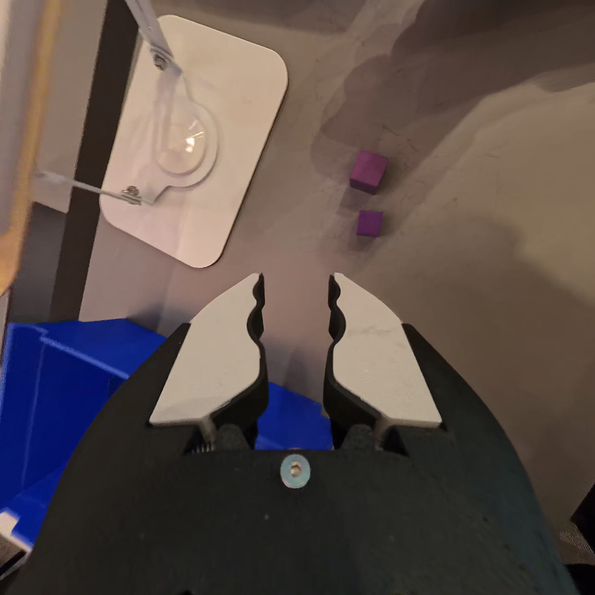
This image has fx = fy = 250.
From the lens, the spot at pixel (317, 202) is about 25 centimeters away.
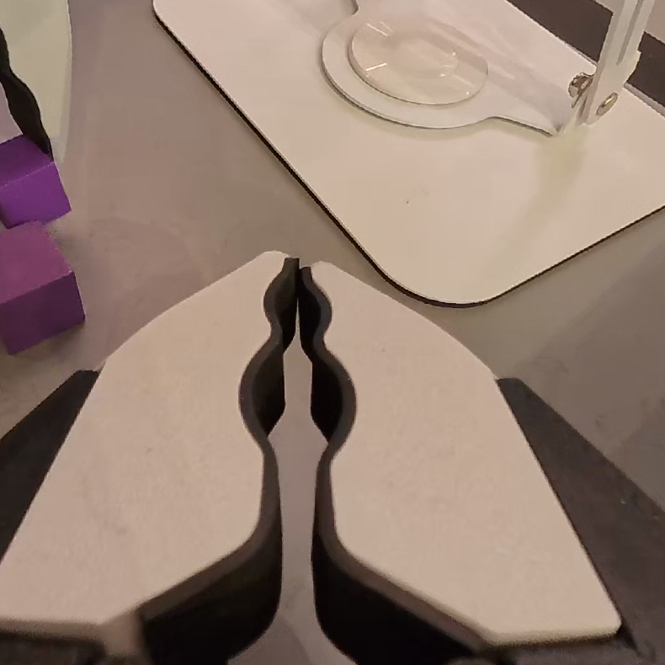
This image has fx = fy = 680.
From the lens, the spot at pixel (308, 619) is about 17 centimeters away.
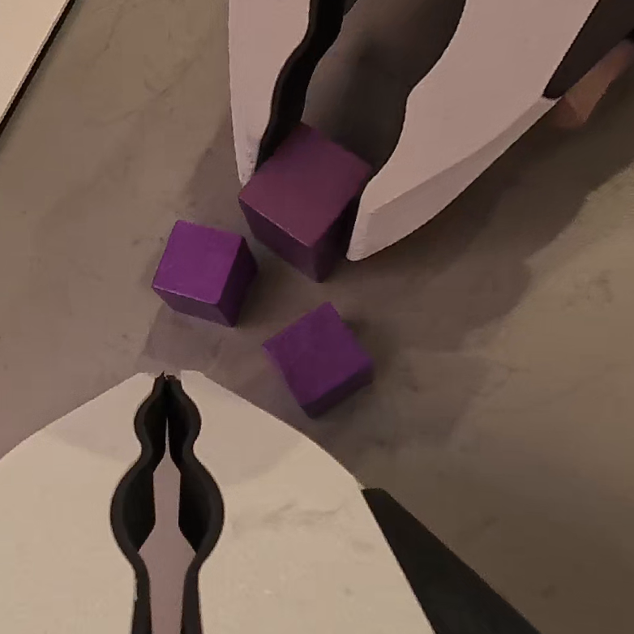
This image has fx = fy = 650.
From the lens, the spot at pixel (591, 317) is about 18 centimeters away.
